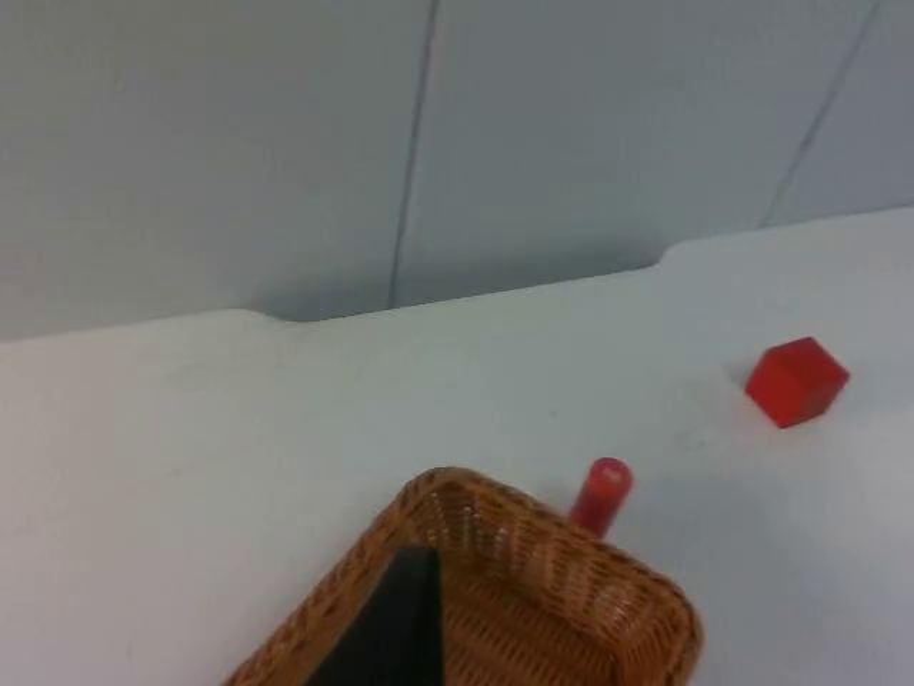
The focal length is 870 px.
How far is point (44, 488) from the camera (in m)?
0.583
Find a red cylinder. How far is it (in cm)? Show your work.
Position in the image: (607, 485)
Edge pixels: (583, 484), (621, 505)
Size in the image = √((621 - 583)² + (505 - 484)²) = 43 px
Actual size ≈ 2.9 cm
Depth = focal length · actual size / size in the image = 870 · 2.9 / 43 = 58.7 cm
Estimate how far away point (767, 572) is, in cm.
61.7
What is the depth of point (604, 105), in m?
0.729
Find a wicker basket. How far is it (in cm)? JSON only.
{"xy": [547, 606], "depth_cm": 56.8}
